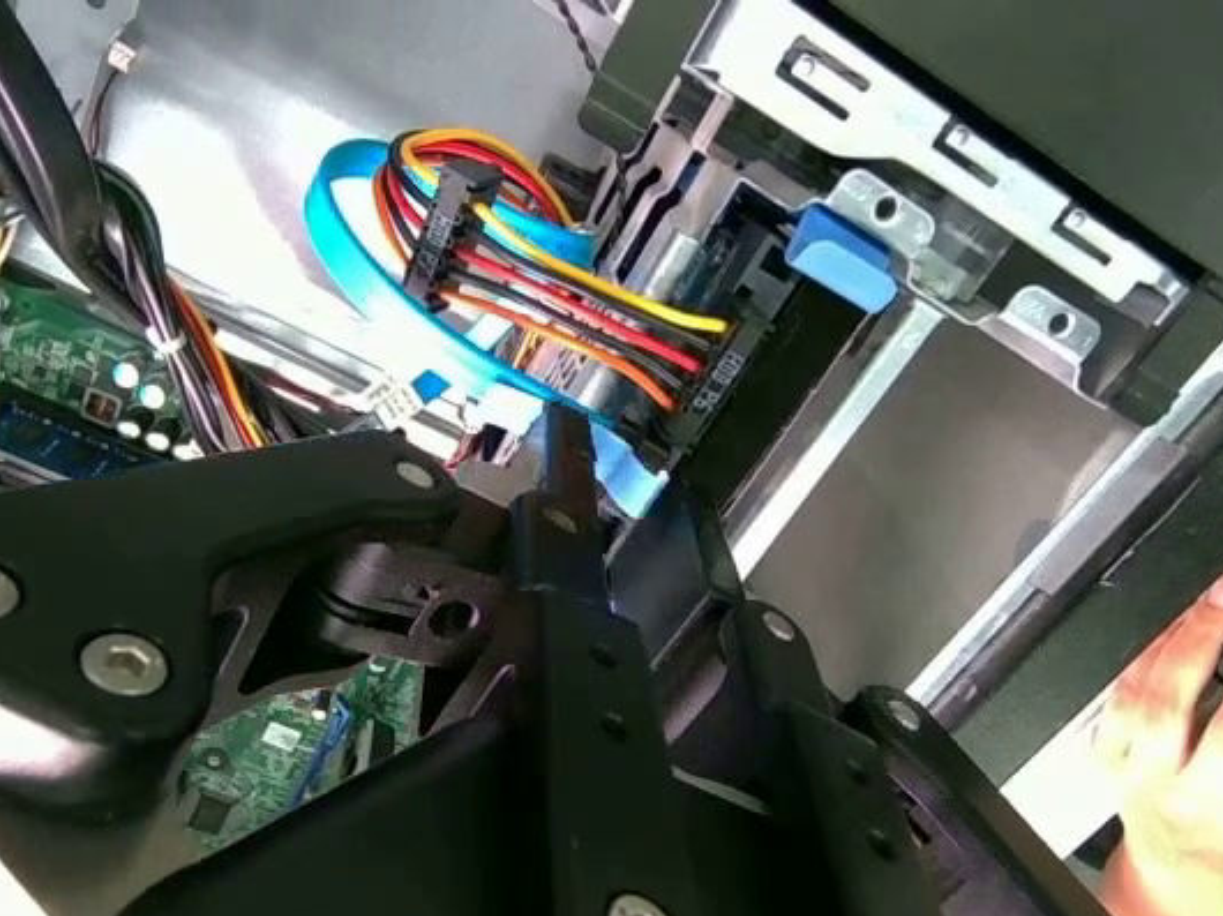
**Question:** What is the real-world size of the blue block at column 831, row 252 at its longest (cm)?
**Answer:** 1.8 cm.

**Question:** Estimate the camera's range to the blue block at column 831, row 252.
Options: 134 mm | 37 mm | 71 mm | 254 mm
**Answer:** 134 mm

